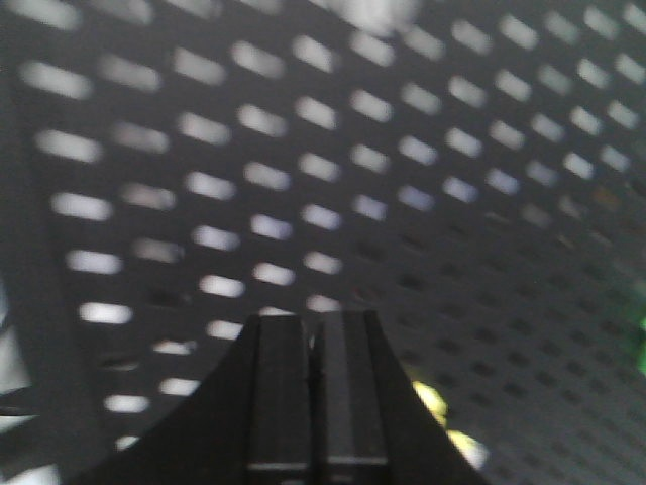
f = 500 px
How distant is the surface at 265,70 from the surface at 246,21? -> roughly 0.013 meters
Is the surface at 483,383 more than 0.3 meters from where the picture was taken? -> no
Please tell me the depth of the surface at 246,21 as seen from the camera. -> The surface at 246,21 sits about 0.131 meters away.
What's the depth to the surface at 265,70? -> Roughly 0.136 meters from the viewpoint.
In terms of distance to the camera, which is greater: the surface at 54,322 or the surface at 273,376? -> The surface at 54,322 is the farther one.
